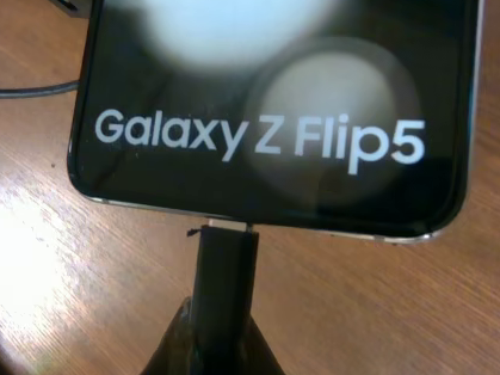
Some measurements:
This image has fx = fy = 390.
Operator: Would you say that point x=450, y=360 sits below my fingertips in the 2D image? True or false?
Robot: true
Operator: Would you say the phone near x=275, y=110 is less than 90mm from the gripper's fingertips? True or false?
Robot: true
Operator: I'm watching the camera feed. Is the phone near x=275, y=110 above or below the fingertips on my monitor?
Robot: above
